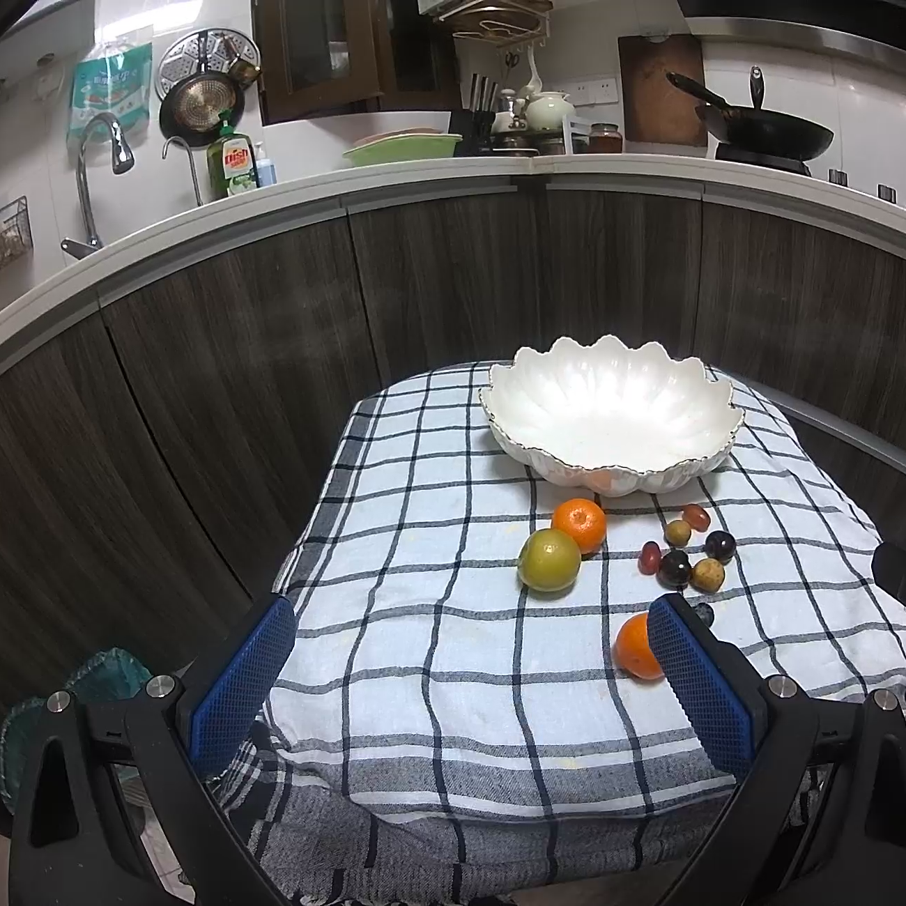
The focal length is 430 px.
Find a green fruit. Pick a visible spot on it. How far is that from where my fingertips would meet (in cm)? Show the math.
Where the fingertips would meet: at (469, 585), depth ≈ 13.1 cm
Green fruit: at (551, 555), depth ≈ 29.8 cm
Ahead = object depth - fingertip depth = 29.8 - 13.1 = 16.7 cm
Right of the fingertips ≈ 5.8 cm
Down from the fingertips ≈ 2.3 cm
Straight-line distance = √(ahead² + right² + down²) = √(16.7² + 5.8² + 2.3²) = 17.8 cm
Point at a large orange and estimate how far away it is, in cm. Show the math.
Location: (578, 517)
Edges: (562, 504), (603, 541)
Apparent span = √((603 - 562)² + (541 - 504)²) = 55 px
Actual span ≈ 4.6 cm
Distance from the camera = focal length · actual span / apparent span = 430 · 4.6 / 55 = 36.0 cm
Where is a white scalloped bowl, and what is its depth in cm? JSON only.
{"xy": [613, 419], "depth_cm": 49.6}
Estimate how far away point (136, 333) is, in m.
0.426
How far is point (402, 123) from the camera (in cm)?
98.6
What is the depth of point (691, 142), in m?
0.812
